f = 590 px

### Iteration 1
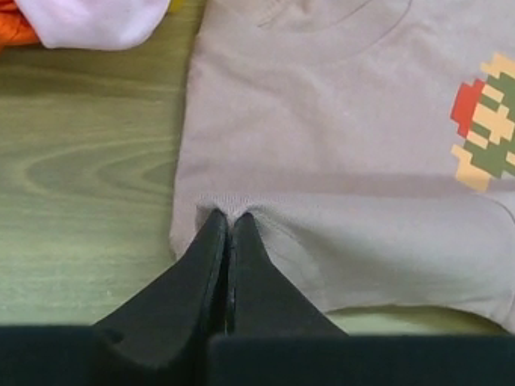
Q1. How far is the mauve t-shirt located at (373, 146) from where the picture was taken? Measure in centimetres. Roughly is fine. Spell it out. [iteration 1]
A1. thirty-four centimetres


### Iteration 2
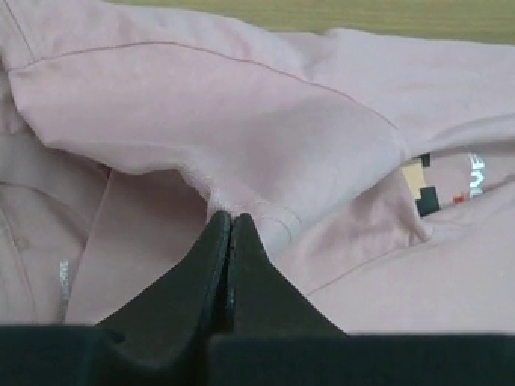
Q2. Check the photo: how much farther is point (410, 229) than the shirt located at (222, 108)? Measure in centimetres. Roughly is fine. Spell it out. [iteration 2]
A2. six centimetres

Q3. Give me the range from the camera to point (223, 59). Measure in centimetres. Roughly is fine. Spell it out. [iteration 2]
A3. thirty-two centimetres

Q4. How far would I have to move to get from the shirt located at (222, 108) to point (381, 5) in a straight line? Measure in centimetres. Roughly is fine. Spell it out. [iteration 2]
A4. eighteen centimetres

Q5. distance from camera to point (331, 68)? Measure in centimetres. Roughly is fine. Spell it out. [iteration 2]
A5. thirty-seven centimetres

